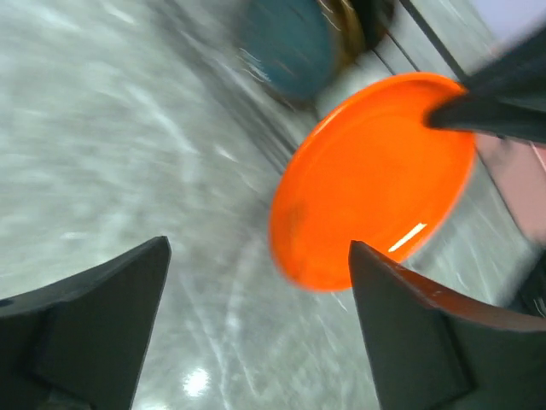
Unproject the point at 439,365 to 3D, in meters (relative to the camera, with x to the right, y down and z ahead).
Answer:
(0.035, 0.033, 0.070)

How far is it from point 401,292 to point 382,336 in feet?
0.077

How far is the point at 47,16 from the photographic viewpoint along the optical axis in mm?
347

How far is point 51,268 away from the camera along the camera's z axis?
1.004ft

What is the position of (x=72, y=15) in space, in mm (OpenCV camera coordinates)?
(-216, -206, 357)

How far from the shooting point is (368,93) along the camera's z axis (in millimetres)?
162

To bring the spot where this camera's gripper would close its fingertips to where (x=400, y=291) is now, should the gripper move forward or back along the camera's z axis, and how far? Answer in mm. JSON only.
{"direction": "back", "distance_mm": 58}

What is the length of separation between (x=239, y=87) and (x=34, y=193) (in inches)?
9.82

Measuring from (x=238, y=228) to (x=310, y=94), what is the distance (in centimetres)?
17.8

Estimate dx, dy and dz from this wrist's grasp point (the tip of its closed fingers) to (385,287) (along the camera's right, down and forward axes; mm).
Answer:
(41, 7, -45)

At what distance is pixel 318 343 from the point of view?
386 mm

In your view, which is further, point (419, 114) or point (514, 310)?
point (514, 310)

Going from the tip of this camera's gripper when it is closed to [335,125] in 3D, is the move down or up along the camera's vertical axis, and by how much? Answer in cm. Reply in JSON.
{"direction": "up", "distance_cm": 6.1}

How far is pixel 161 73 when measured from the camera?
0.380 m

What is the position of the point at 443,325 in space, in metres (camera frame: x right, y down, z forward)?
(0.036, 0.024, 0.069)

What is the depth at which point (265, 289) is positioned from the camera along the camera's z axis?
1.231 ft

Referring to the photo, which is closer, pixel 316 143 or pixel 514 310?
pixel 316 143

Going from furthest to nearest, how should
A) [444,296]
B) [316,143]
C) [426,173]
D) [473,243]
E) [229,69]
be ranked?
1. [473,243]
2. [229,69]
3. [426,173]
4. [316,143]
5. [444,296]

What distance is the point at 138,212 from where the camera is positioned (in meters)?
0.343

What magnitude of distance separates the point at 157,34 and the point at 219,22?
0.269ft

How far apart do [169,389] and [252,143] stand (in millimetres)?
278

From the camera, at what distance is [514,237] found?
54.3cm

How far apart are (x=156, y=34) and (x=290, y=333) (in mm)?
378

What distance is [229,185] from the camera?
38.4cm

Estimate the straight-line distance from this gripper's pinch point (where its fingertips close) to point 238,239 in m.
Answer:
0.229

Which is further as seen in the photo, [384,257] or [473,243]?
[473,243]

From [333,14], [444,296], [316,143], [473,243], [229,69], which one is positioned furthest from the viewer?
[473,243]
